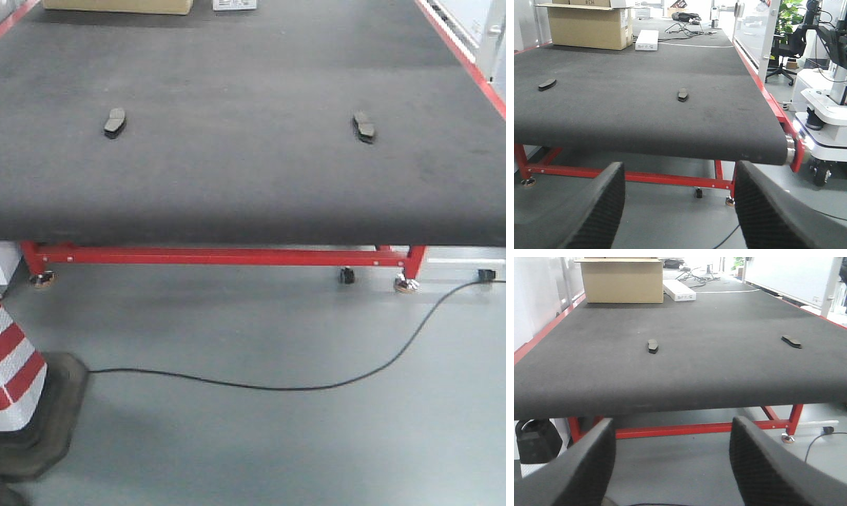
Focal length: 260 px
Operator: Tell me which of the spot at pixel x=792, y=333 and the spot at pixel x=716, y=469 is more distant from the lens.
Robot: spot at pixel x=716, y=469
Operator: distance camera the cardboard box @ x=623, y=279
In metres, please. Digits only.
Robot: 1.5
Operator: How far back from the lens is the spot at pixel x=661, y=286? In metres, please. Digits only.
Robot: 1.5
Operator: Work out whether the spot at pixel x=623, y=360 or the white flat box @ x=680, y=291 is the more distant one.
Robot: white flat box @ x=680, y=291
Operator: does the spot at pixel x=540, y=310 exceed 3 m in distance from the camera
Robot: Nope
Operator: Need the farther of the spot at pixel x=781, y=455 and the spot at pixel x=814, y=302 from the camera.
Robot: spot at pixel x=814, y=302
